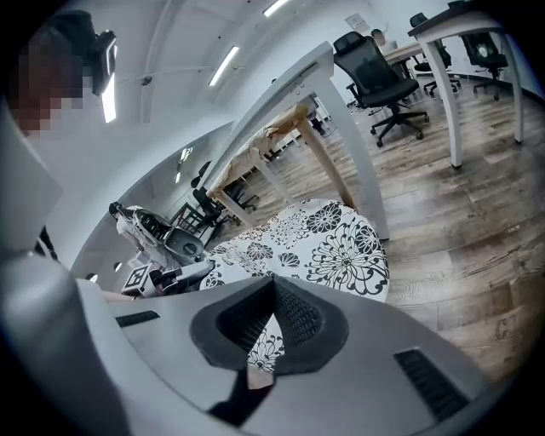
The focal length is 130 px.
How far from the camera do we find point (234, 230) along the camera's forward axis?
2129mm

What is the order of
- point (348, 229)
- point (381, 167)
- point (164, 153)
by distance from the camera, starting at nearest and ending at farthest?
point (348, 229), point (381, 167), point (164, 153)

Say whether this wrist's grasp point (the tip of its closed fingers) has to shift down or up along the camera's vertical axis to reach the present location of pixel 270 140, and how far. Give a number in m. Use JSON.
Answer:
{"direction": "up", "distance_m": 0.232}

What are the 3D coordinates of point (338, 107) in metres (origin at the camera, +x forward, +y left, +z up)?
(0.244, -0.160, 0.262)

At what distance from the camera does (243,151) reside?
339 millimetres

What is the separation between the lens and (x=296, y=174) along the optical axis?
6.387 ft

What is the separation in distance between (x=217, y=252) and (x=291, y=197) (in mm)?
1078

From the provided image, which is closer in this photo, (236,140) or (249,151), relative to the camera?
(249,151)

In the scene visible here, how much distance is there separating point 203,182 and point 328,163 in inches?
27.20

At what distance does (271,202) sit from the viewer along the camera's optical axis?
1.858 m

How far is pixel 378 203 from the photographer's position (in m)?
0.396

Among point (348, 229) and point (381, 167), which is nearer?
point (348, 229)

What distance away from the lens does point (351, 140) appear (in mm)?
293

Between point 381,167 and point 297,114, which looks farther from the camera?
point 381,167

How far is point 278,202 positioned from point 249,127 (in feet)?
4.388

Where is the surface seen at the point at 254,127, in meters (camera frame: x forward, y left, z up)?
(0.367, 0.062, 0.279)

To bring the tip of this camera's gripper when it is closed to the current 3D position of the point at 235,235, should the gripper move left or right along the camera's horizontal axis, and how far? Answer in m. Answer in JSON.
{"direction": "left", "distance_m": 0.582}

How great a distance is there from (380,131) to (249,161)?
1.745 meters

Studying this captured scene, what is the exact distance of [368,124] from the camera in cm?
141.8

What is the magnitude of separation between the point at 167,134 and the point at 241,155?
405.8cm

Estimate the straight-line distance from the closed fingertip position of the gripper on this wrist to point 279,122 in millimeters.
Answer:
279

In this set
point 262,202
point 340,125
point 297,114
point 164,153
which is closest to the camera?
point 297,114

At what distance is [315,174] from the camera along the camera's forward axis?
151.7 cm

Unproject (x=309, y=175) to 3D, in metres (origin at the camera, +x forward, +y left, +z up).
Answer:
(1.595, -0.465, 0.493)

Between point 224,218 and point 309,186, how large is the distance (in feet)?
7.174

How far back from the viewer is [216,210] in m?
2.480

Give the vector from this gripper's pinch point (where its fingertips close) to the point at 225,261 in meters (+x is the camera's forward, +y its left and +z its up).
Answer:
(0.155, 0.098, -0.051)
